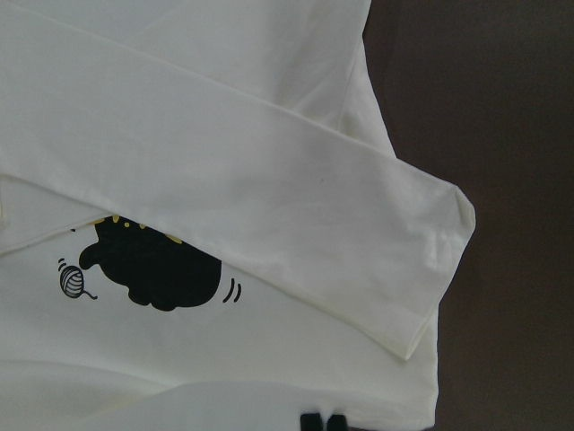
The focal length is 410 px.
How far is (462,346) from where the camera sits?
0.934 feet

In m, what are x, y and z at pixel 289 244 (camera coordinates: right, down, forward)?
(0.001, 0.024, 0.320)

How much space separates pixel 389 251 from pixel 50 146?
1.073 ft

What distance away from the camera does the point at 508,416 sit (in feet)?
0.904

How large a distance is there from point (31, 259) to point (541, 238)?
16.89 inches

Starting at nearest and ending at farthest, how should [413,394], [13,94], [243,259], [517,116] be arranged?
[517,116]
[413,394]
[243,259]
[13,94]

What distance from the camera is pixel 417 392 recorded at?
29.4 centimetres

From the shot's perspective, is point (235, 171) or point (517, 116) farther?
point (235, 171)

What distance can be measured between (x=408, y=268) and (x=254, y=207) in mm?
125

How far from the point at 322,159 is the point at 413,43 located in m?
0.103

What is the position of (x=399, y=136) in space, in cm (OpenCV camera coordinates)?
(8.0, -5.6, 29.7)

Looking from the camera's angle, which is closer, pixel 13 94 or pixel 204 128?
pixel 204 128

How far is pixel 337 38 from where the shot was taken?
12.10 inches

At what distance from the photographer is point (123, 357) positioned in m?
0.354

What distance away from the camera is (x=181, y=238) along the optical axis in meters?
0.357

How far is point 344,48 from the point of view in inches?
12.05

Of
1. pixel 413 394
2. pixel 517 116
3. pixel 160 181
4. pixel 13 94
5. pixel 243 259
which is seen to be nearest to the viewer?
pixel 517 116

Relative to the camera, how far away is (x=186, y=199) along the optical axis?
1.156ft

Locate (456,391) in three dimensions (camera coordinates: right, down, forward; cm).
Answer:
(11.7, 12.3, 28.6)

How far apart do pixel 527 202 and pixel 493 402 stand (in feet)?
0.446

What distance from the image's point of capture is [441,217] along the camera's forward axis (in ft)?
0.941

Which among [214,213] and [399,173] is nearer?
[399,173]

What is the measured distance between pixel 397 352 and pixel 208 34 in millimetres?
289
